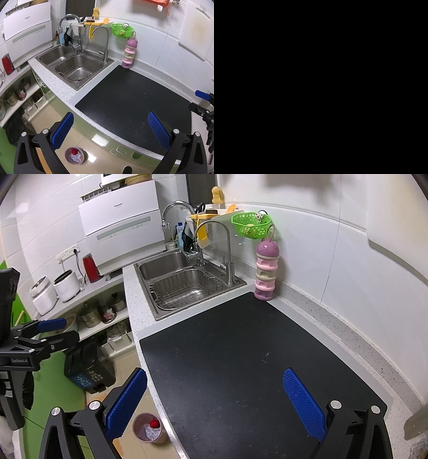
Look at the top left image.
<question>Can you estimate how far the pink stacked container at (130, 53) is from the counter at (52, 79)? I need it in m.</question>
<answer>0.53m.</answer>
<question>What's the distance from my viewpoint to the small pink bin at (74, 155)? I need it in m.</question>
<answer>0.74m.</answer>
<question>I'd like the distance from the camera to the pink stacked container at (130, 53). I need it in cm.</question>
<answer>55cm.</answer>
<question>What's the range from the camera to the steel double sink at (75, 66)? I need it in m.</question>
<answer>0.78m.</answer>
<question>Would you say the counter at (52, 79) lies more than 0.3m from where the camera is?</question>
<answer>Yes.</answer>
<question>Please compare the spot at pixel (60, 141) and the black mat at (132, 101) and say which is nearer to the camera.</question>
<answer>The spot at pixel (60, 141).</answer>
